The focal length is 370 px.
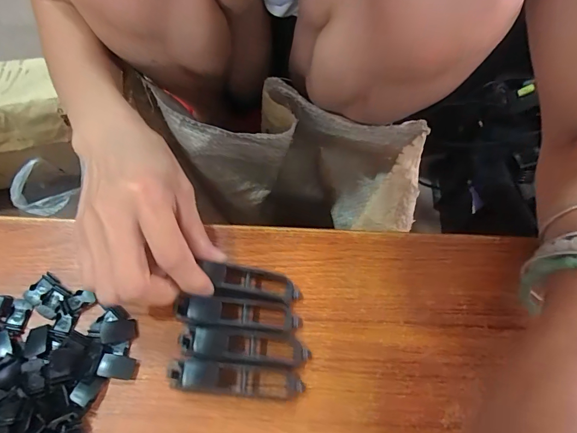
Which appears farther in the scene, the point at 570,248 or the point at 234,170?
the point at 234,170

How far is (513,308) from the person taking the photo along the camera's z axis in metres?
0.257

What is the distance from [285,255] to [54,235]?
6.34 inches

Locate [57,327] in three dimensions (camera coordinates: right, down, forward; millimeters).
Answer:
(-142, 68, 215)

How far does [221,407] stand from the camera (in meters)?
0.212

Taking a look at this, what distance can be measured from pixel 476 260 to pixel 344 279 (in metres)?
0.092

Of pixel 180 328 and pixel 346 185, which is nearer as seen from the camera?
pixel 180 328

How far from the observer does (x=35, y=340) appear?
0.208 metres

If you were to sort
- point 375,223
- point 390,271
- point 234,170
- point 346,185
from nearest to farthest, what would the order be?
point 390,271, point 375,223, point 234,170, point 346,185

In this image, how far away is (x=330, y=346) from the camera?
0.234 metres

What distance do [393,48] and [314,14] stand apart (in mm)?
72

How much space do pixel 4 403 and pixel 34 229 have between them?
0.362 ft

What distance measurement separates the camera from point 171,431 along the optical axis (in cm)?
20.3

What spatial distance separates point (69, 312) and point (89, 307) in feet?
0.038

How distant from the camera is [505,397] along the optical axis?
0.176m

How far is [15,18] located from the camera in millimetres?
1338

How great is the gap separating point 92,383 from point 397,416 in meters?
0.176

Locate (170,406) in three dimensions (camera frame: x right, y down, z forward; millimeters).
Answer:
(-69, 109, 209)

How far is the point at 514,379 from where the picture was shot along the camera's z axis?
179 millimetres

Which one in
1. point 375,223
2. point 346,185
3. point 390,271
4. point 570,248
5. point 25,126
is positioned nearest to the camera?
point 570,248

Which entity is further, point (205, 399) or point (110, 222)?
point (205, 399)

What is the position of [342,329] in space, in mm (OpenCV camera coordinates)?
(33, 71, 241)

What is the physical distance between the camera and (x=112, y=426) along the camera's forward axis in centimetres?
20.0
